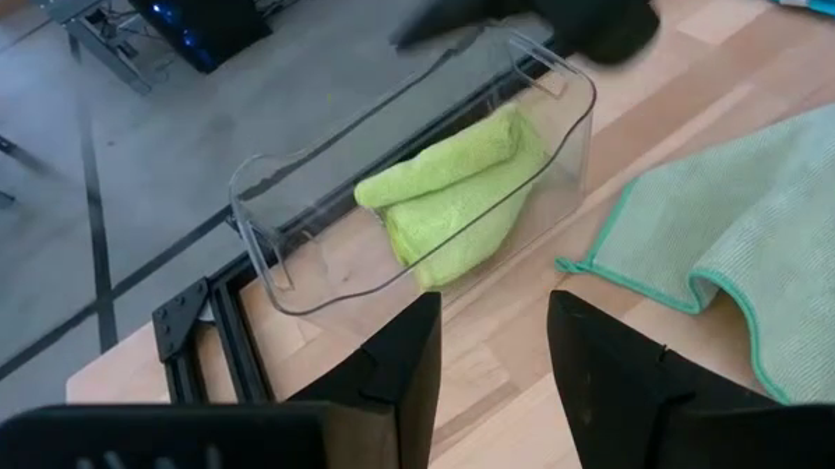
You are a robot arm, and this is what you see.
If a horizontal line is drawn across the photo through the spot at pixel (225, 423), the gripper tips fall above it.
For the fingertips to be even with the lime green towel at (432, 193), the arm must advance 278 mm.
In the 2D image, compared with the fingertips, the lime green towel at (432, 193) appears higher.
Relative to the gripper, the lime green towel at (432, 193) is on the left.
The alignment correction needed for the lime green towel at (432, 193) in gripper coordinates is 23 mm left and 41 mm down.
